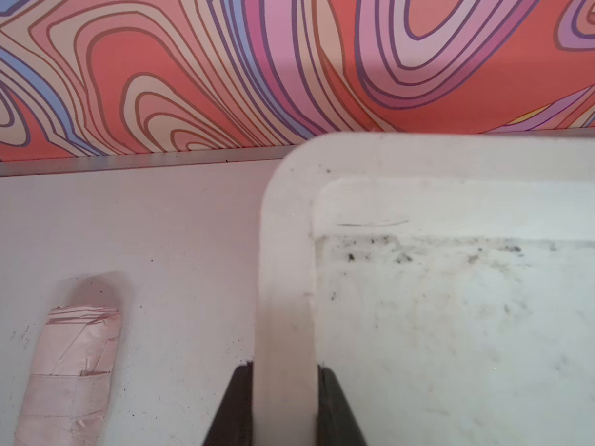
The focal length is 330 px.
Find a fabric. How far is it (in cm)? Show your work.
Pixel: (65, 402)
Opposite edges: (24, 395), (104, 414)
Size in the image = √((104 − 24)² + (414 − 395)²) = 82 px
Actual size ≈ 6.7 cm
Depth = focal length × actual size ÷ size in the image = 330 × 6.7 ÷ 82 = 27.0 cm
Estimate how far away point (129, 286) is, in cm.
35.0
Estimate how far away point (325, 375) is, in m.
0.087
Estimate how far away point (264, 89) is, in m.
0.377
